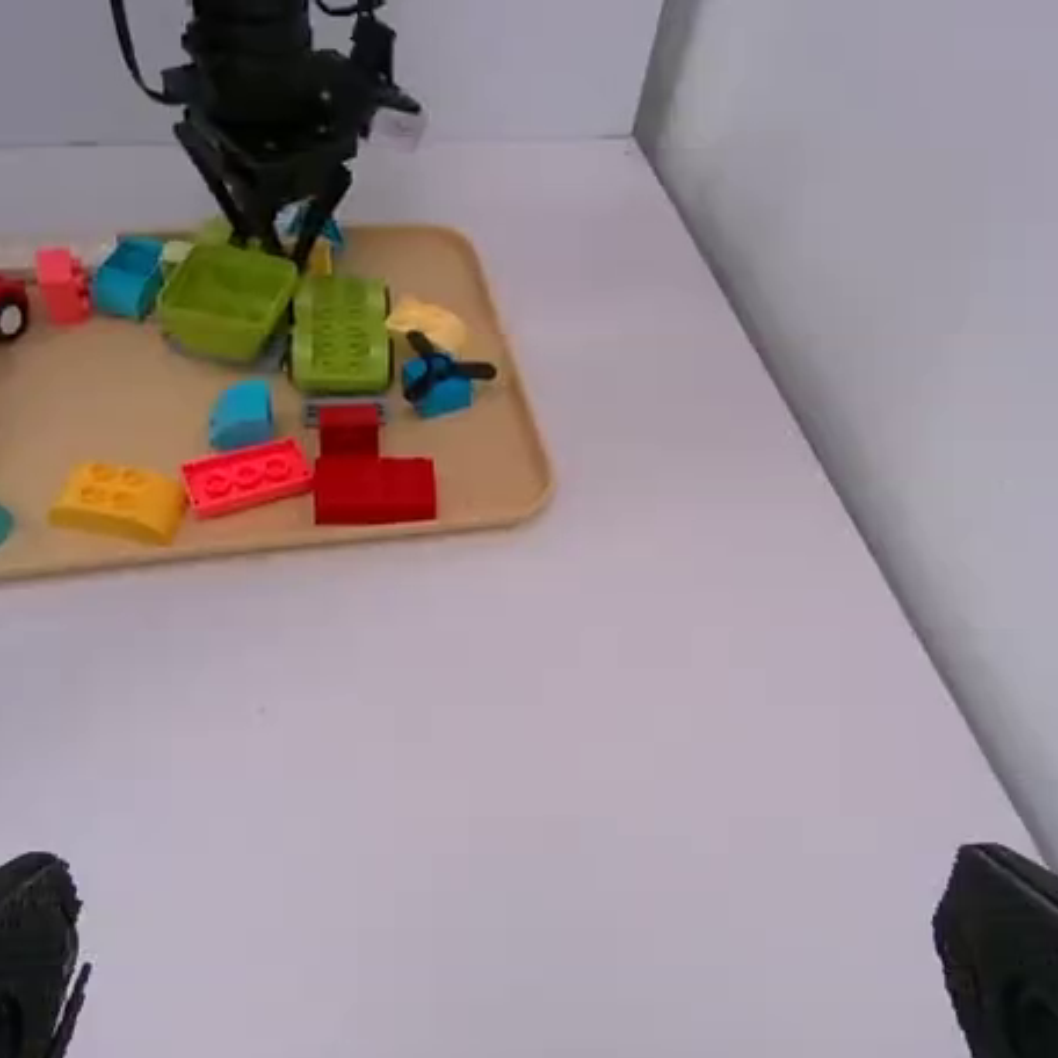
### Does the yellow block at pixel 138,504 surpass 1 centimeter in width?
yes

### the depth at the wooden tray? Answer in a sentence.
From the viewpoint of this photo, the wooden tray is 52.2 centimeters away.

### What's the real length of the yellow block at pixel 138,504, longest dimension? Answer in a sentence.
The true length of the yellow block at pixel 138,504, not its pixel size, is 5.8 centimeters.

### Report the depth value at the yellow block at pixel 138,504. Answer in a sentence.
The camera sees the yellow block at pixel 138,504 at a depth of 45.4 centimeters.

